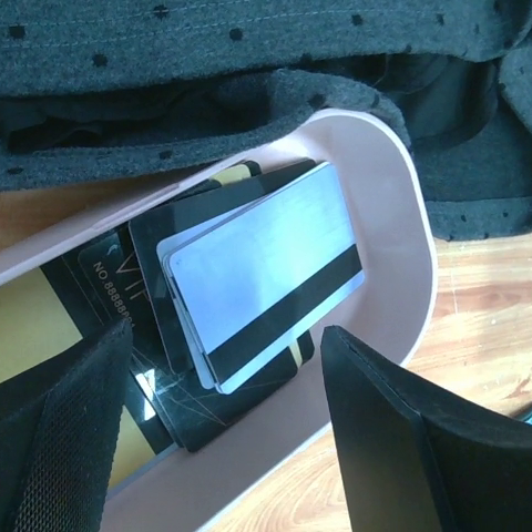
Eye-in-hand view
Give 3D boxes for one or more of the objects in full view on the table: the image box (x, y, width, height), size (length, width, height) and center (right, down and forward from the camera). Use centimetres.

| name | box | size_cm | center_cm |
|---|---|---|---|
| black and silver object | [158, 163, 206, 230] | [8.3, 5.5, 2.6] | [0.1, 0.2, 18.1] |

